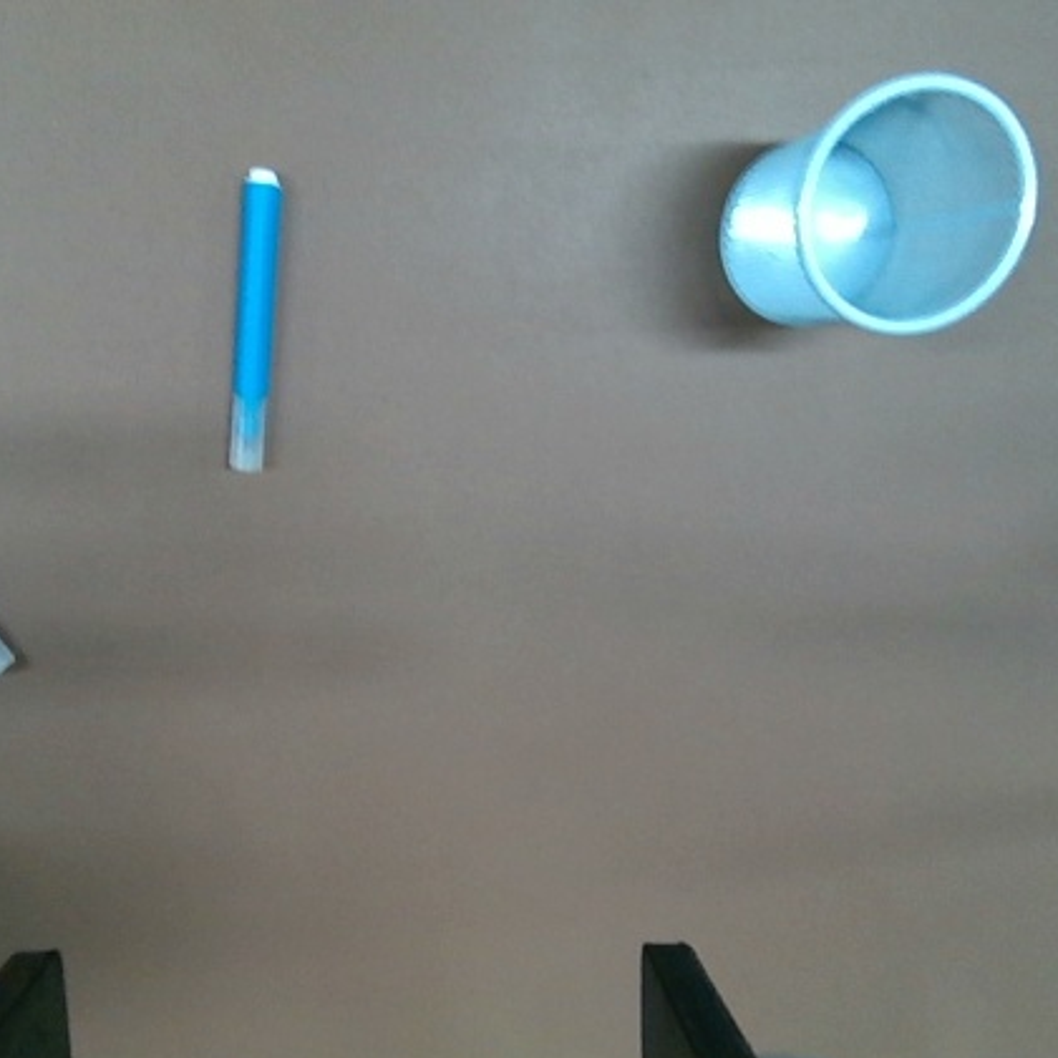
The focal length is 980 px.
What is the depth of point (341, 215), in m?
0.44
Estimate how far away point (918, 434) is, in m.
0.48
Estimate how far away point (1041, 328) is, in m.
0.47
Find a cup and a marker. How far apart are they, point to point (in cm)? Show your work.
Cup: at (880, 202), depth ≈ 44.2 cm
Marker: at (253, 316), depth ≈ 43.6 cm
Offset in the image plane ≈ 29.1 cm
Depth offset = 44.2 − 43.6 = 0.6 cm
Straight-line distance = √(offset in the image plane² + depth offset²) = √(29.1² + 0.6²) = 29.1 cm
